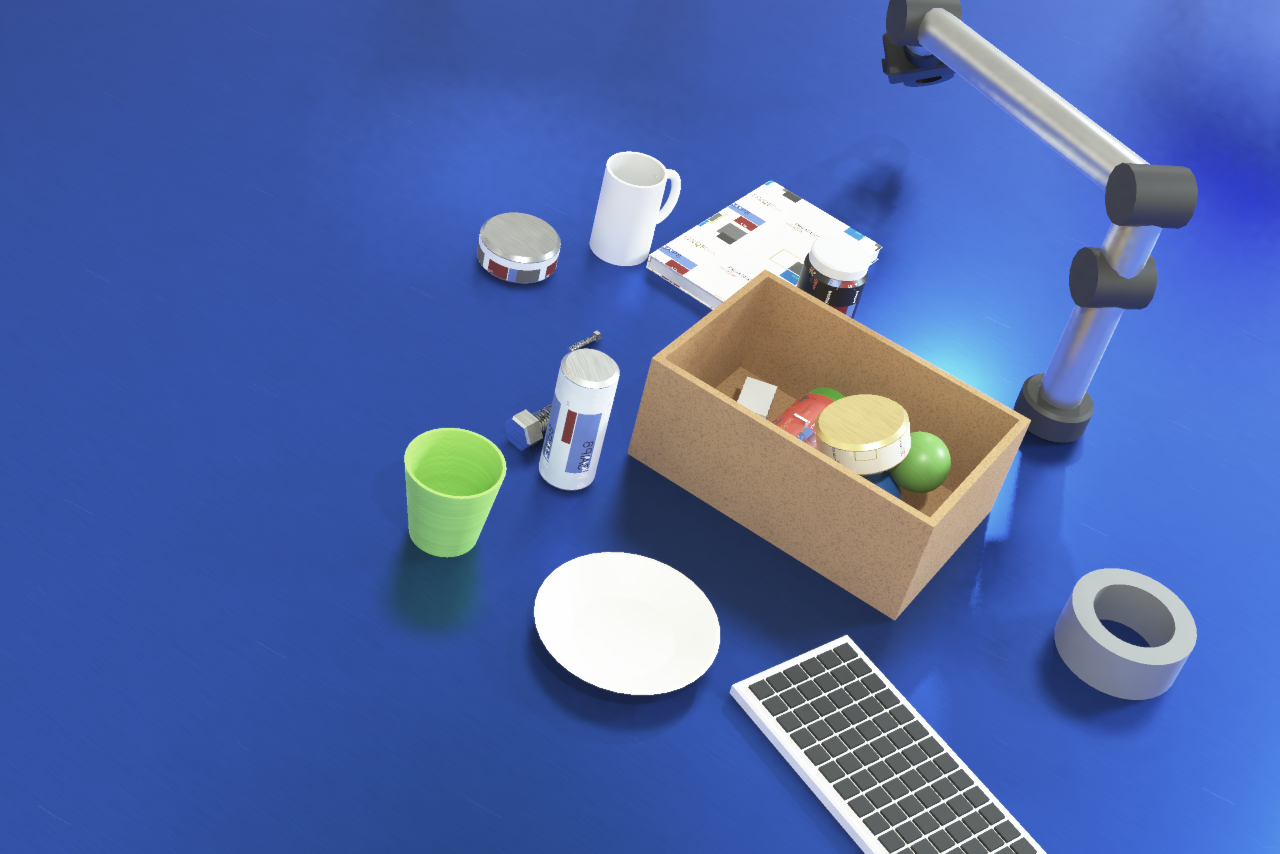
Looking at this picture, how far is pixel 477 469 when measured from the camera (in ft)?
5.38

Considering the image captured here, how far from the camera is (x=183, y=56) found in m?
2.13

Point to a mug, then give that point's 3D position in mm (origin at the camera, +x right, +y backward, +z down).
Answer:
(631, 207), at (-9, -1946, -229)

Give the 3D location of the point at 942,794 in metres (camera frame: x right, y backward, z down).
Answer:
(0.246, -1.518, 0.299)

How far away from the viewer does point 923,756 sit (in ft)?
5.07

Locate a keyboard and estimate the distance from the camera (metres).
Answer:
[875, 758], 1.532 metres

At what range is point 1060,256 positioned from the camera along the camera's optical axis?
217.6 centimetres

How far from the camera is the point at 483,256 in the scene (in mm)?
1934

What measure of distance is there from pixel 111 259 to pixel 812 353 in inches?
27.50

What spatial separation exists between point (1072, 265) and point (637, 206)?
44.8 cm

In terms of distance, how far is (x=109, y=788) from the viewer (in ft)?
4.56

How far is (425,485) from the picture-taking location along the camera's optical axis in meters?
1.65

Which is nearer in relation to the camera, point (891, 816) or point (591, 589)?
point (891, 816)

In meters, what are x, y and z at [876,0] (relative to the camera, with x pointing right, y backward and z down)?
(0.325, -2.563, -0.586)

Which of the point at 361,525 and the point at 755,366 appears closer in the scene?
the point at 361,525

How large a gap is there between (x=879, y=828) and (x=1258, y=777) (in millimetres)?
377

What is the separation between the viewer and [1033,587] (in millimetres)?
1747

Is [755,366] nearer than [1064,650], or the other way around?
[1064,650]

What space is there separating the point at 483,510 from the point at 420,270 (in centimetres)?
41.1
